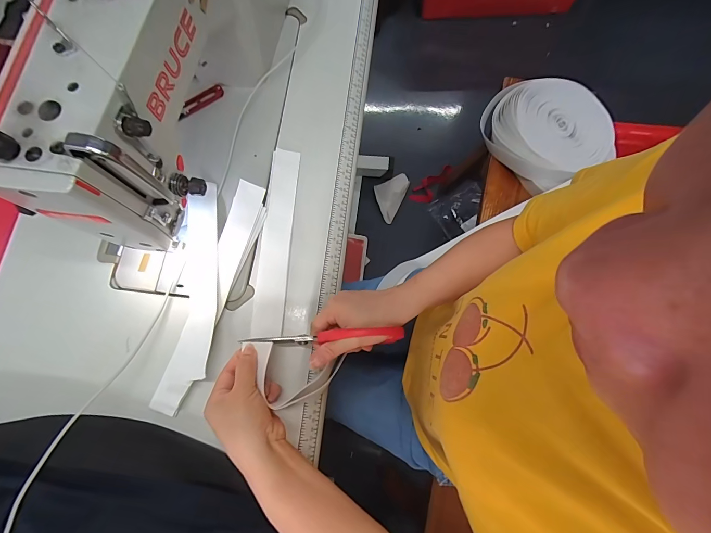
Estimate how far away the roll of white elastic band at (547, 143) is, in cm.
76.3
